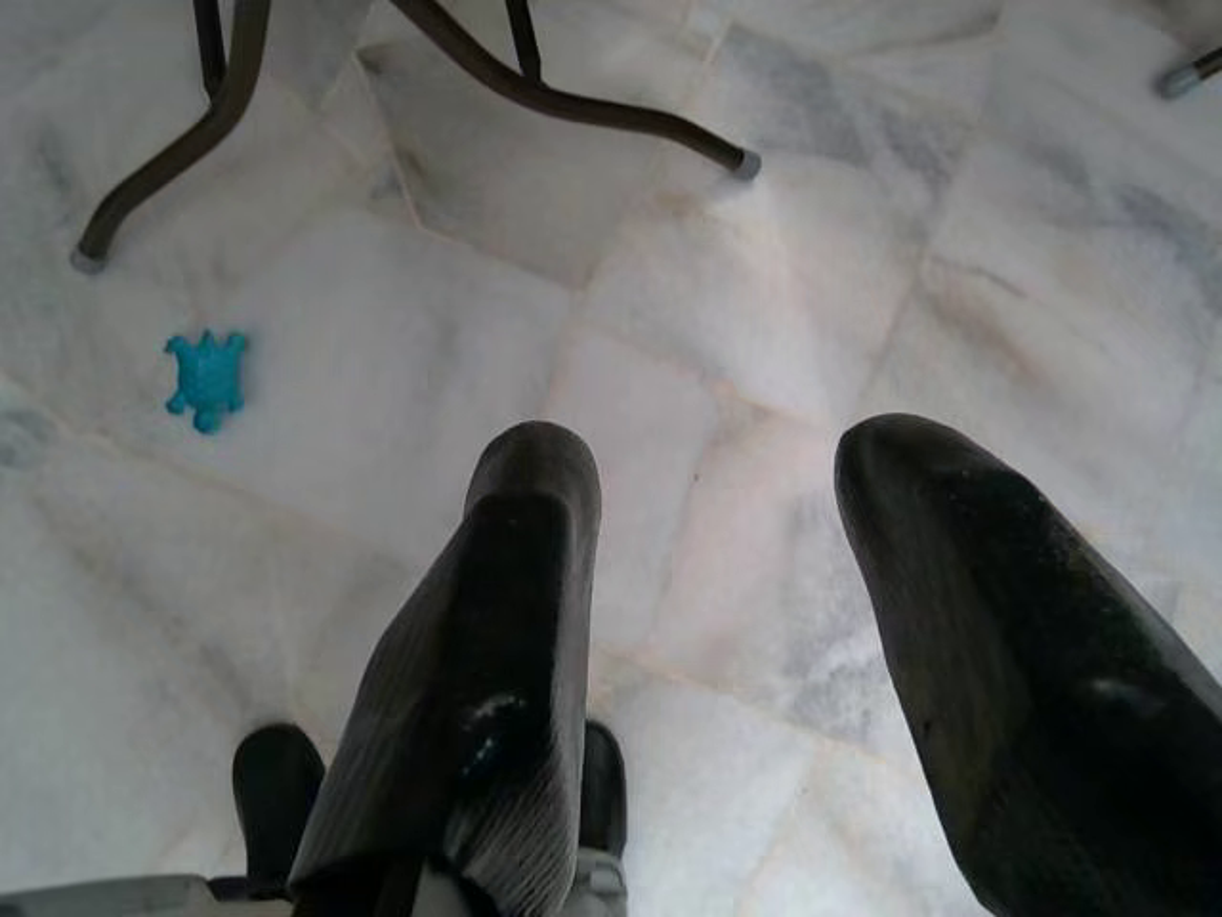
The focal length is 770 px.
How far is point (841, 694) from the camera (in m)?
0.65
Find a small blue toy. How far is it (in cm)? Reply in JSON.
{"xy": [205, 379], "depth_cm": 66.8}
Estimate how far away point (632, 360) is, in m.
0.71
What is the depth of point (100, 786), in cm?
62.1
